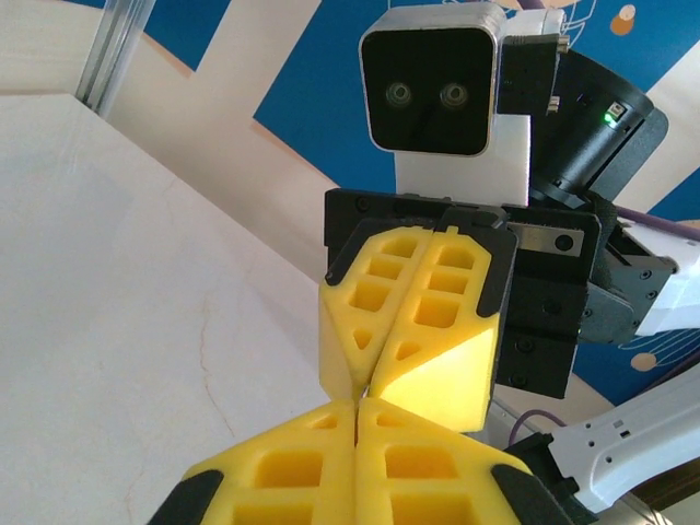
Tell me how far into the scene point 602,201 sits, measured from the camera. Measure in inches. 9
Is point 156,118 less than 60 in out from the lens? Yes.
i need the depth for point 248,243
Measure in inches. 25
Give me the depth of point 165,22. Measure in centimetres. 64
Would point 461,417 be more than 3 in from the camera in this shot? Yes.
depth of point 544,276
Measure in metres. 0.16
